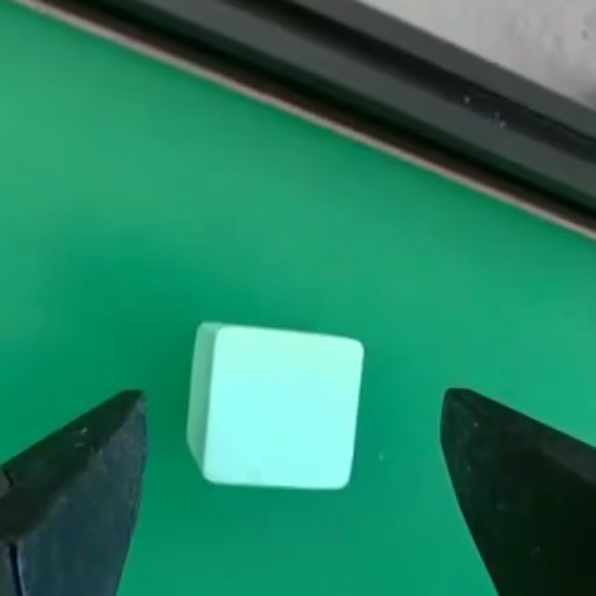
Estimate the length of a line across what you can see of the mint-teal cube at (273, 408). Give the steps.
Actual size ≈ 3.0 cm
Endpoints: (265, 487), (281, 330)
Size in the image = √((281 - 265)² + (487 - 330)²) = 158 px
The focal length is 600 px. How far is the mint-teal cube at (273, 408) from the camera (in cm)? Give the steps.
Depth = focal length × actual size / size in the image = 600 × 3.0 / 158 = 11.4 cm
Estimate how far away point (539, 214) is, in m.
0.154
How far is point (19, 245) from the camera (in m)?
0.130
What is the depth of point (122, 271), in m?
0.134
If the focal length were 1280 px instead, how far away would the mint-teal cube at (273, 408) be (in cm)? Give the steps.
Depth = focal length × actual size / size in the image = 1280 × 3.0 / 158 = 24.3 cm
